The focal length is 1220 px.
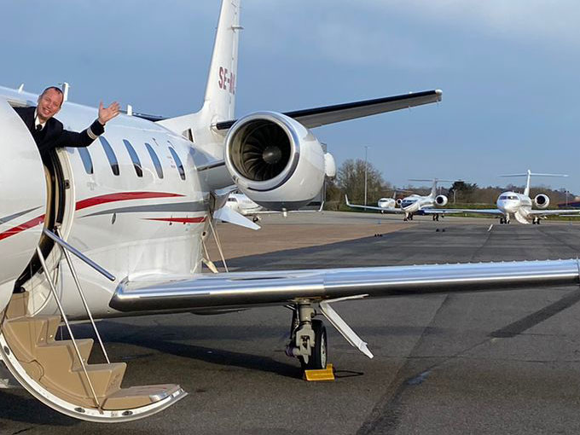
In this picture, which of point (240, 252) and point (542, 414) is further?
point (240, 252)

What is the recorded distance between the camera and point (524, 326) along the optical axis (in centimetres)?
1479

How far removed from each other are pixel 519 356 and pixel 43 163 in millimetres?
5885

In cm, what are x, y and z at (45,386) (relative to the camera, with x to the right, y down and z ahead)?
(-147, 102, 723)

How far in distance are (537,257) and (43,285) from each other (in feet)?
82.9

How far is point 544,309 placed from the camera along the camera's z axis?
1721cm

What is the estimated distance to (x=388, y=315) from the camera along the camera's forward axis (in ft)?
52.2

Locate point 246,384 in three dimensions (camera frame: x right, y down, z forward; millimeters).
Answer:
(-352, 1342, 9822)

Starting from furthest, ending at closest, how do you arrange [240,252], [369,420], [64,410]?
[240,252] → [369,420] → [64,410]

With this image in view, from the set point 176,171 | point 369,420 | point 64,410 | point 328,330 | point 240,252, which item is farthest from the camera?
point 240,252

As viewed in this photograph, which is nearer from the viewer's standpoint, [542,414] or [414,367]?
[542,414]

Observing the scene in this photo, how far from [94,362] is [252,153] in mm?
2600

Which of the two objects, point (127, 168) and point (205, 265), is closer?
point (127, 168)

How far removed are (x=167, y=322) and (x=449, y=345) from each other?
11.1 feet

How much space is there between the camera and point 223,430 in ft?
25.7

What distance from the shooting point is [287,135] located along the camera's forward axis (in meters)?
11.1

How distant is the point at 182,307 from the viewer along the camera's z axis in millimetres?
8724

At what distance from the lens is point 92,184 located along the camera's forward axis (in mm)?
8370

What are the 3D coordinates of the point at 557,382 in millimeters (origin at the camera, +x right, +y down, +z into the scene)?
(2162, 1345, 10184)

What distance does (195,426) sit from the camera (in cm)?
794

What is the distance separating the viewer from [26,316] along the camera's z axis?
25.3ft

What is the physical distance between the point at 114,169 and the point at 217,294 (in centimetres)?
128

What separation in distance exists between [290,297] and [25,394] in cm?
209
